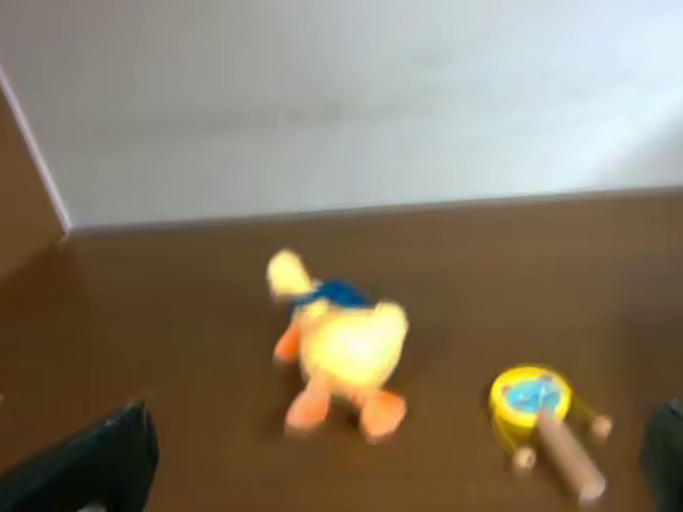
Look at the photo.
Please verify whether the lens is less than 20 centimeters from the spot at pixel (559, 322). True or false?

false

Find the distance between the spot at pixel (303, 109) and the camera. Answer in centimeters.

about 61.6 centimeters

distance from camera to the spot at pixel (147, 78) (centimeters)?

about 64.0 centimeters

Range to the spot at pixel (599, 152) (centimeters)?

about 56.3 centimeters

Depth check: is the spot at pixel (671, 31) in front of the spot at pixel (597, 200) from the camera's point of view? True or false?

true

The spot at pixel (468, 128) — depth (centimeters)?

about 58.3 centimeters

